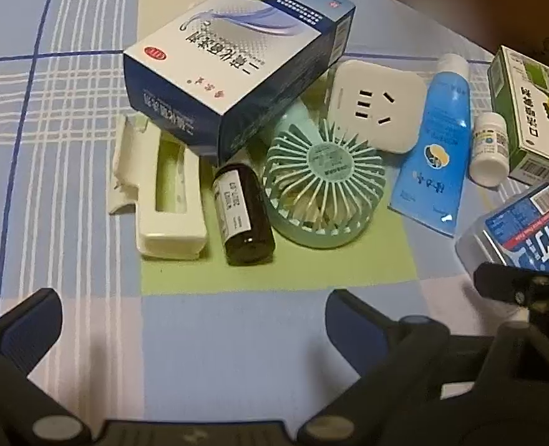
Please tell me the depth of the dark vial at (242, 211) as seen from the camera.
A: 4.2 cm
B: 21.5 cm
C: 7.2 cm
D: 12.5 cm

B

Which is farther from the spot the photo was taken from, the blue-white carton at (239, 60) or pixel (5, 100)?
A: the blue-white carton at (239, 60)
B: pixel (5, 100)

B

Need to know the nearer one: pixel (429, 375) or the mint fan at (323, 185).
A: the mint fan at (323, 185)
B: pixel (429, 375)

B

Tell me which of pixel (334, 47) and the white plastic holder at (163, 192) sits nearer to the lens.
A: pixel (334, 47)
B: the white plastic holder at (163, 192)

B

